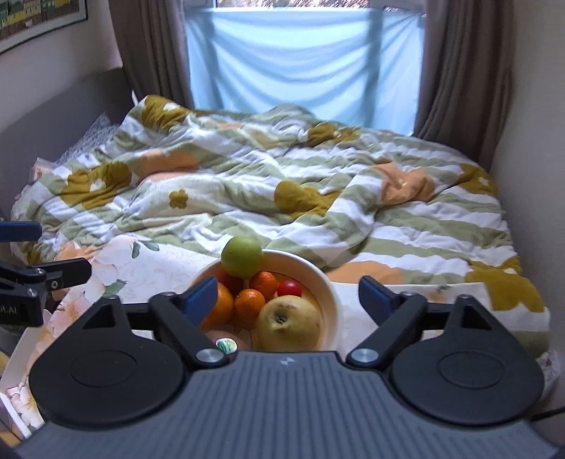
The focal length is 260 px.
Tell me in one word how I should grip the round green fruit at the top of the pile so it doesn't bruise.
Gently
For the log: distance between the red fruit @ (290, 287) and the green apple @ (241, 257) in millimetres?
Straight line: 69 mm.
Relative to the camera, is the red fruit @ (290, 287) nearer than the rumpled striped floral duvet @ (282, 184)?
Yes.
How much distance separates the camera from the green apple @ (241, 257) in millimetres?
303 mm, roughly.
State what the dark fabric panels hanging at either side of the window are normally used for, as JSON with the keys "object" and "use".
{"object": "curtains", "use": "blocking light and giving privacy at a window"}
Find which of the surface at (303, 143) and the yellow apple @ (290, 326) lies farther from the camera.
The surface at (303, 143), it's more distant.
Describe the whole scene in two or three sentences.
A round bowl of mixed fruit sits on a floral-patterned surface, with parts of a dark gripper in the foreground. Behind it is an unmade bed with a rumpled duvet in green, white, mustard and orange. At the back, light comes through a blue cloth hung across a window between dark curtains.
